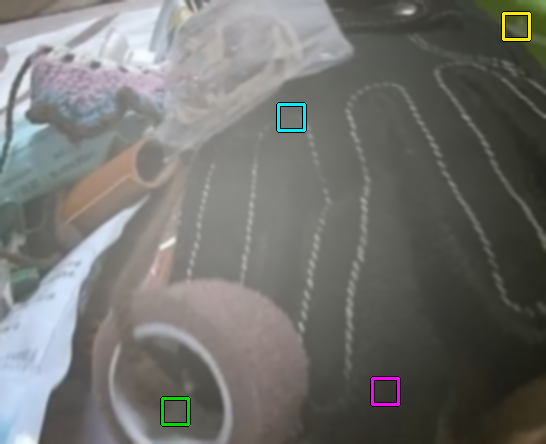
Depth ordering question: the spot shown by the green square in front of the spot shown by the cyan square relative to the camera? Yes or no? yes
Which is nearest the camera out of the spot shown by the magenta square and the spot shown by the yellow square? spot shown by the magenta square
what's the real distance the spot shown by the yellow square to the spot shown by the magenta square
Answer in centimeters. 23.2
